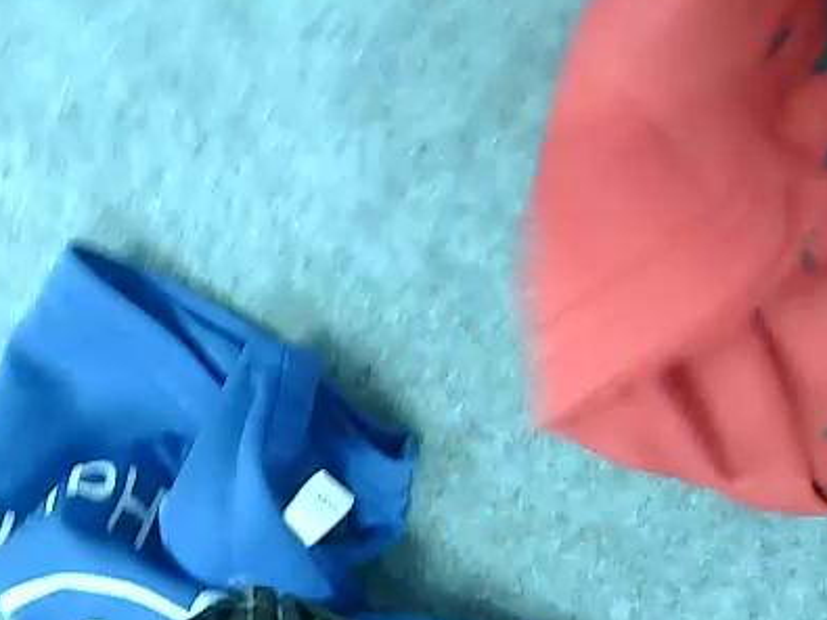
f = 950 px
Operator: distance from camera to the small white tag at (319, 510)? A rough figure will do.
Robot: 24cm.
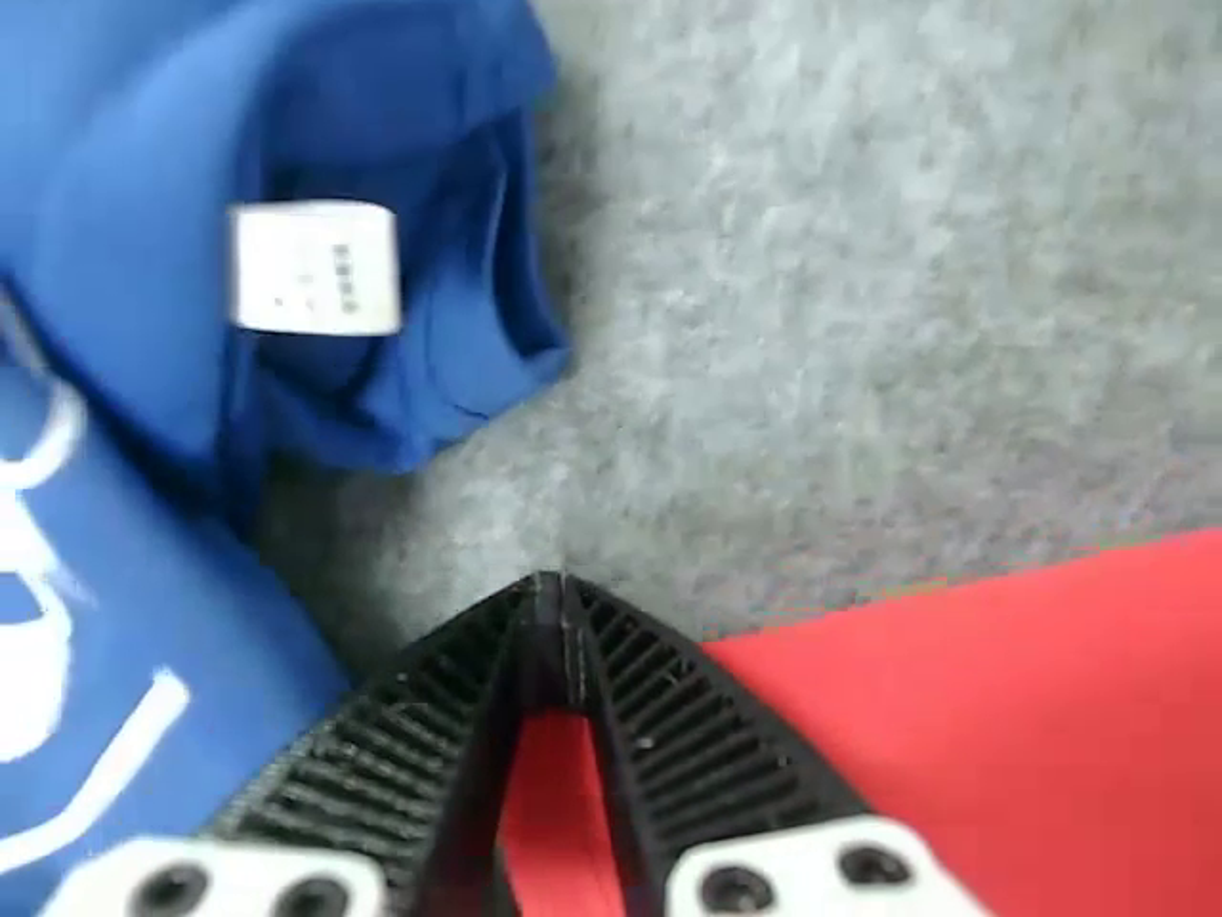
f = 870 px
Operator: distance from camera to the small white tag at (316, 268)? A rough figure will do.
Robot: 9cm.
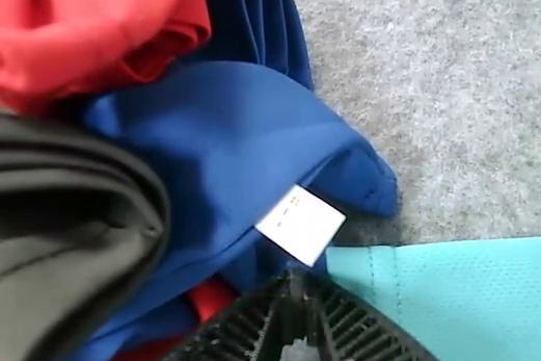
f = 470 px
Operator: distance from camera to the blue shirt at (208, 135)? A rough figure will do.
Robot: 11cm.
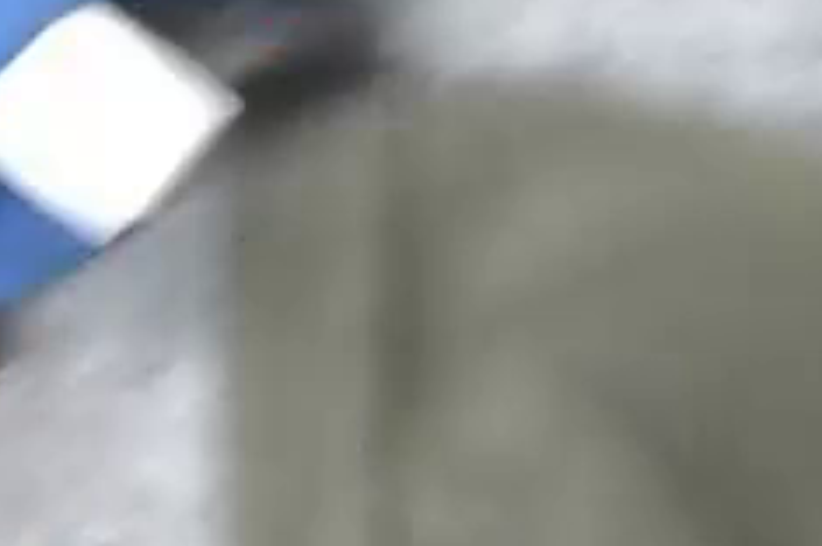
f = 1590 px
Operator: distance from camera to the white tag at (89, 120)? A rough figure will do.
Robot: 13cm.
